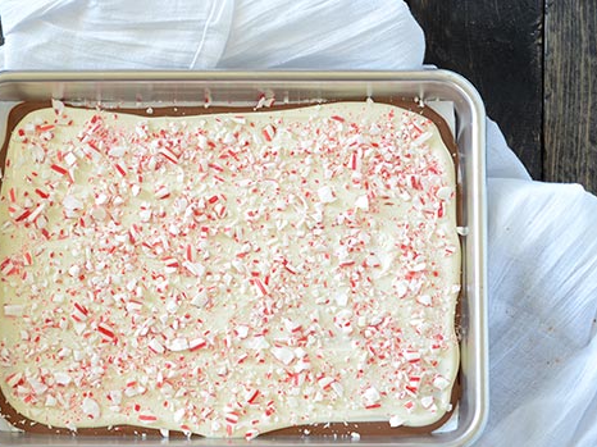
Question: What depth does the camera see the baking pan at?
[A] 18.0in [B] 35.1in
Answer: B

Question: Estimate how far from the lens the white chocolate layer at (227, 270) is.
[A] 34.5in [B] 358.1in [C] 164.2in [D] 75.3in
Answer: A

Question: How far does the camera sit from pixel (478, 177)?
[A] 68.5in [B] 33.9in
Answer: B

